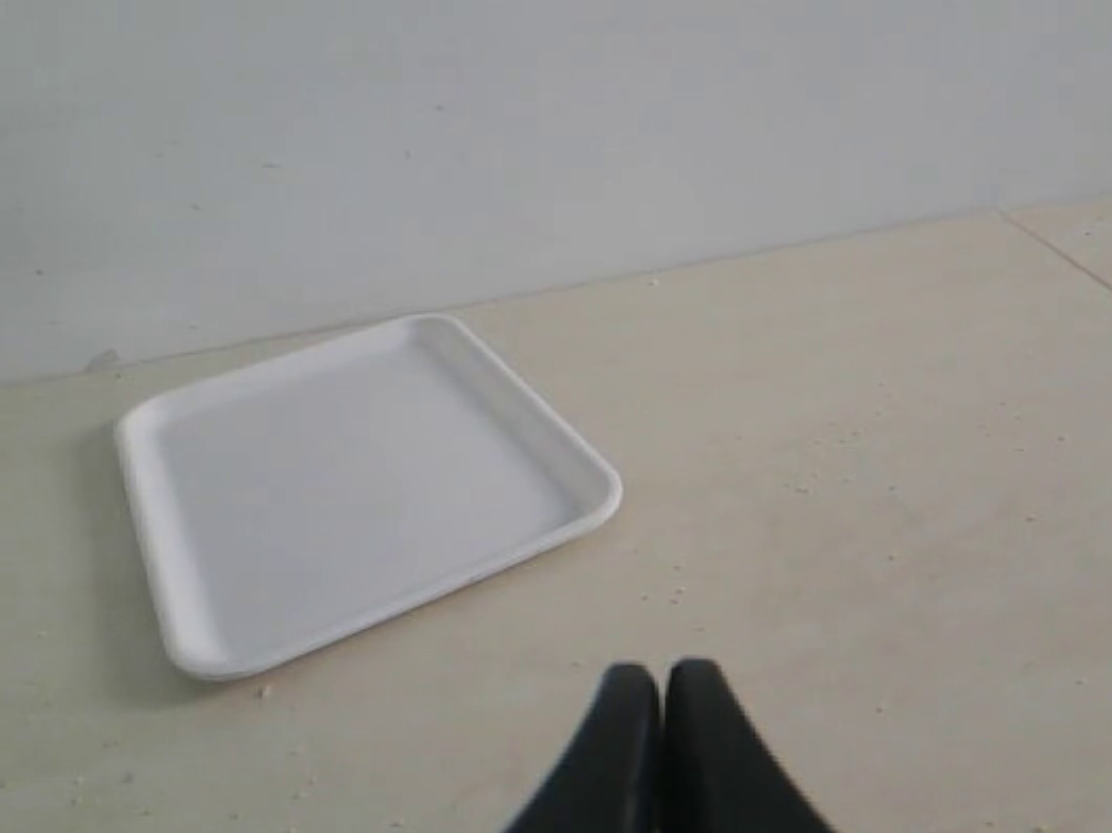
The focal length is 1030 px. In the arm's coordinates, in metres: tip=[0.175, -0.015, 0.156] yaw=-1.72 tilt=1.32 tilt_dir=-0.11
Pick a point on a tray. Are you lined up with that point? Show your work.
Tray: pixel (347, 479)
Spot straight below the gripper: below the image
Offset right in the image ≈ -0.180 m
Offset up in the image ≈ 0.333 m
Image right, in the arm's axes = (cos(yaw), sin(yaw)) = (cos(-1.72), sin(-1.72)) = (-0.149, -0.989)
Image up, in the arm's axes = (-sin(yaw), cos(yaw)) = (0.989, -0.149)
Move = offset right × image right + offset up × image up = -0.180 × (-0.149, -0.989) + 0.333 × (0.989, -0.149) = (0.356, 0.128) m
Target = tip + move = (0.175, -0.015) + (0.356, 0.128) = (0.531, 0.113) m
Length of the move = √(0.356² + 0.128²) = 0.378 m
Lined up (within 0.02 m)? 0.378 ≥ 0.02, so no
